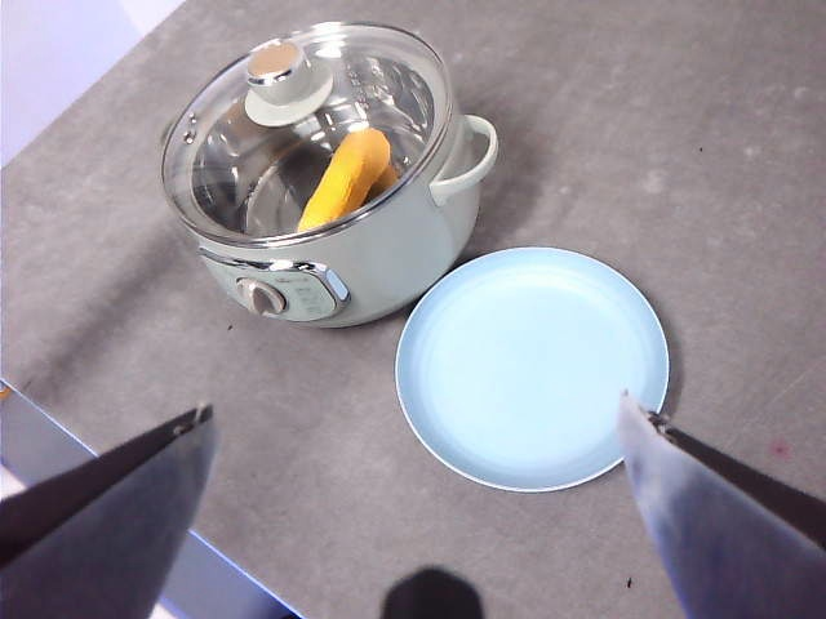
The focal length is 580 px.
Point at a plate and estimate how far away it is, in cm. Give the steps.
Location: (520, 353)
Endpoints: (453, 470), (606, 265)
Apparent size = sqrt((606 - 453)^2 + (470 - 265)^2) = 256 px
True size ≈ 19.7 cm
Depth = focal length * true size / apparent size = 580 * 19.7 / 256 = 44.6 cm
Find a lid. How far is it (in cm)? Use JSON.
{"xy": [253, 142], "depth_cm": 52.1}
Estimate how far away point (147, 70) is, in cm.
80.9
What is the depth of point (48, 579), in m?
0.078
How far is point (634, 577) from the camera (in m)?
0.365
